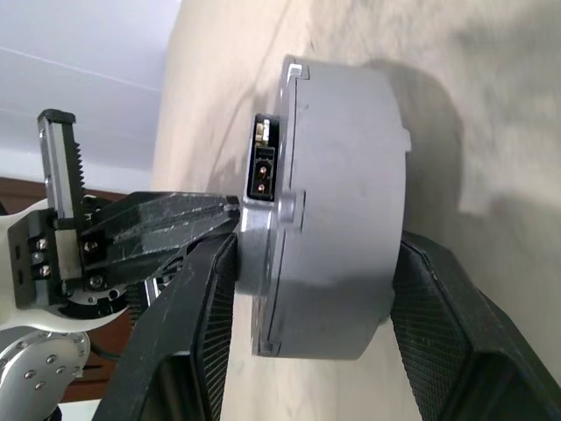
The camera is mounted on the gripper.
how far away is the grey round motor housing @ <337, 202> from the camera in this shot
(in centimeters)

7.6 centimeters

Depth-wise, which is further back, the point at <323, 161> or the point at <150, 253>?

The point at <150, 253>

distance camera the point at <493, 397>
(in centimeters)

6.1 centimeters

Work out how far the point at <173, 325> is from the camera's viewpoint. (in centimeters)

6.3 centimeters

